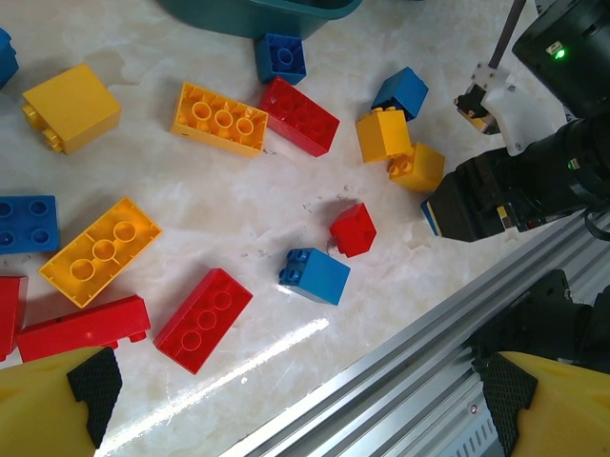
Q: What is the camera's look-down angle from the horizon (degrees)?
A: 60
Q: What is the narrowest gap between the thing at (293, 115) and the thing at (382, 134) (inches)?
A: 1.5
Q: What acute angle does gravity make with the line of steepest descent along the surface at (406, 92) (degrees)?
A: 89
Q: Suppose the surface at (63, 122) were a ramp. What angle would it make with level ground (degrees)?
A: 1
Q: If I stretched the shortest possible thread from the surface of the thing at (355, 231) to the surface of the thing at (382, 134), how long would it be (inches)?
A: 1.7
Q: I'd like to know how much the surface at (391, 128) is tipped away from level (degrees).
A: 2
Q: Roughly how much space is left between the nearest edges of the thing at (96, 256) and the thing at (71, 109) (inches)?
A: 1.5
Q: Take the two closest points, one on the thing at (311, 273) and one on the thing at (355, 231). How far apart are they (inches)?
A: 0.5
